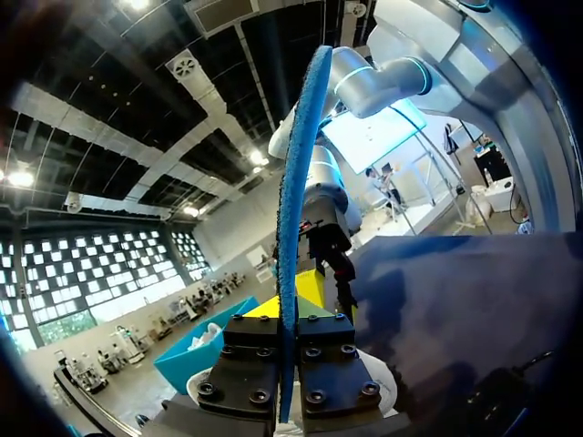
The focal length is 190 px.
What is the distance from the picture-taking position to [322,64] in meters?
0.053

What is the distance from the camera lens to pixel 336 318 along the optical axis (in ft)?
0.268

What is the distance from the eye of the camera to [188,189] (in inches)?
258.66

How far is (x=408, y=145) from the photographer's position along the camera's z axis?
275.5cm

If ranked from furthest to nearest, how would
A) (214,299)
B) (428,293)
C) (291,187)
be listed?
(214,299) > (428,293) > (291,187)

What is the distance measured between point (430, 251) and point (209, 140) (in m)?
6.101

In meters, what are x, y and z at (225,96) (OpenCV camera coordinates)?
(-1.639, -3.226, 3.962)

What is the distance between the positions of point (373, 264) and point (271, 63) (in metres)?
5.023

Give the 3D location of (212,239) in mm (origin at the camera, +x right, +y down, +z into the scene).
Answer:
(-3252, 709, 7691)

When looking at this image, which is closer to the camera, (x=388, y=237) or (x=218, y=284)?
(x=388, y=237)

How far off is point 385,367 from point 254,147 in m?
7.114

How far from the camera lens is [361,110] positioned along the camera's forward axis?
1.167ft

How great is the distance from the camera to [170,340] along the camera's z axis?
14.300ft

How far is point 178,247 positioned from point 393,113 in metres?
8.454

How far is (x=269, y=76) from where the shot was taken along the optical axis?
12.966ft

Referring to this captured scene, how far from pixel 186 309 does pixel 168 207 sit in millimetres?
4227

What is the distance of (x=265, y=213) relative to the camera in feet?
24.866

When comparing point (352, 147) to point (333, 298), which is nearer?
point (333, 298)

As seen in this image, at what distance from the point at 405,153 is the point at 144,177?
21.781ft

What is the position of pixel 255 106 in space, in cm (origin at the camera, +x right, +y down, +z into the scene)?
(-99.8, -340.0, 484.7)

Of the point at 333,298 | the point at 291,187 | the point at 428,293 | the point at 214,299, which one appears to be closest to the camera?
the point at 291,187

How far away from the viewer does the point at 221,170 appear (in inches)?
261.72

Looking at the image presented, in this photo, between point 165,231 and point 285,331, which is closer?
point 285,331
